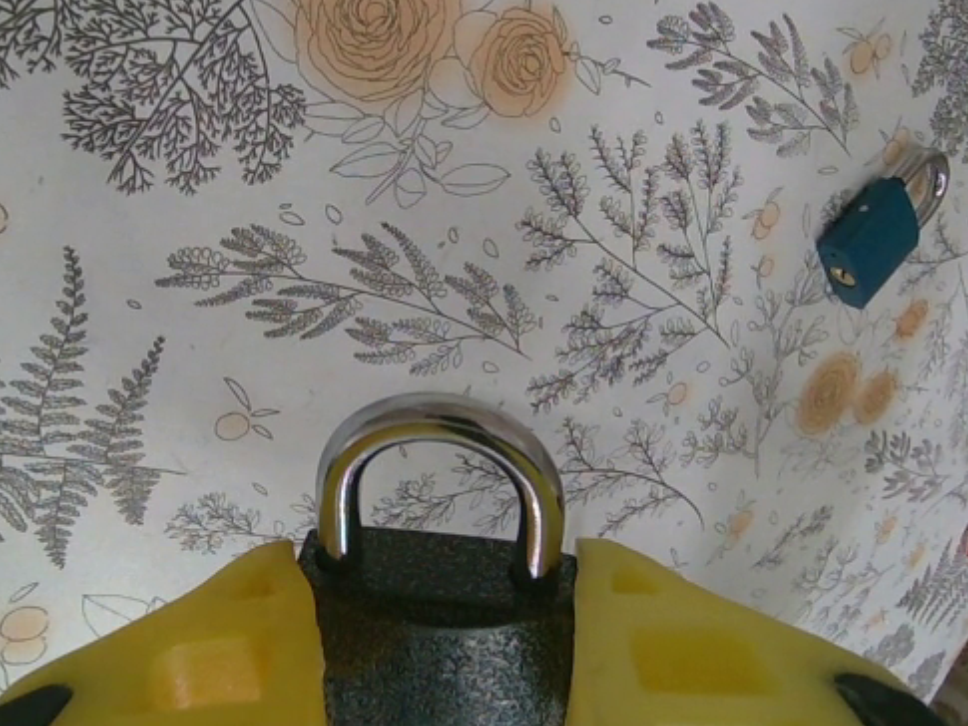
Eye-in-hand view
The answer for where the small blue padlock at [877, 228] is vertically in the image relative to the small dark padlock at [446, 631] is up.
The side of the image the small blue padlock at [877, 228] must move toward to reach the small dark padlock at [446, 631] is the left.
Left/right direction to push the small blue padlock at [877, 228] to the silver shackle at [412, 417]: left.
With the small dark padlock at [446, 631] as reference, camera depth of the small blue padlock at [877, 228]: farther.
